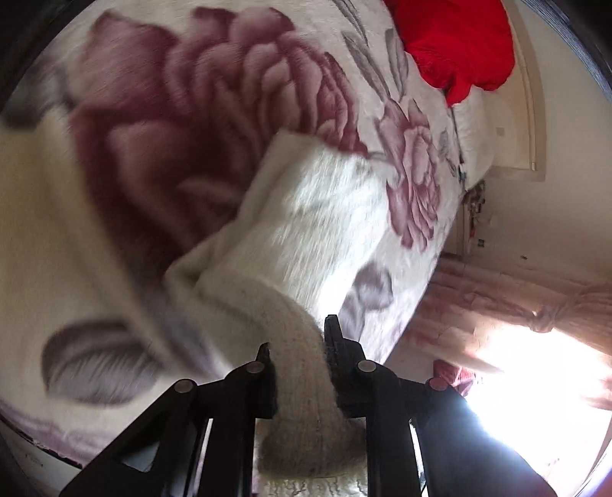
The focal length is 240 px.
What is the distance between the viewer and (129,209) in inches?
6.25

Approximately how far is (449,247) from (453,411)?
5.414 ft

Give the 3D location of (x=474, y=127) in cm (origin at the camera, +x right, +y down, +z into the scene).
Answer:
(79.0, -62.1, 76.2)

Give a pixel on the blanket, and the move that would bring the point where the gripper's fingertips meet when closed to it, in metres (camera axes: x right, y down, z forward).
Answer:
(161, 126), offset (-0.133, -0.155, 0.027)

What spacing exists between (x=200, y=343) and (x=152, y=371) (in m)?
0.079

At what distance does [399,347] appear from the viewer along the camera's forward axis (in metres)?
1.390

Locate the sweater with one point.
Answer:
(306,229)

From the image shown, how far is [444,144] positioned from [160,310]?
0.950 m

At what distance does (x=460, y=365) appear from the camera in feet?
3.423

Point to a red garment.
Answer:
[459,42]

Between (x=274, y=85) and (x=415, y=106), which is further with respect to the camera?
(x=415, y=106)

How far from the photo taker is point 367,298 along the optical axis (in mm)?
502

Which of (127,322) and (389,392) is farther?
(127,322)

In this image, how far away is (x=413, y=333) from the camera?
4.318ft

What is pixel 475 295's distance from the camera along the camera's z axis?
120.6cm

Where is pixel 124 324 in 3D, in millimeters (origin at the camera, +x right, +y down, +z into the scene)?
(-180, 65, 173)

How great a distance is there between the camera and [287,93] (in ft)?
0.795

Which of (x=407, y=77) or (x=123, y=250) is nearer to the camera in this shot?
(x=123, y=250)

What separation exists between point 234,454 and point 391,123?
1.863ft

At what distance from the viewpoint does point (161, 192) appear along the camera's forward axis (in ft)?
0.584
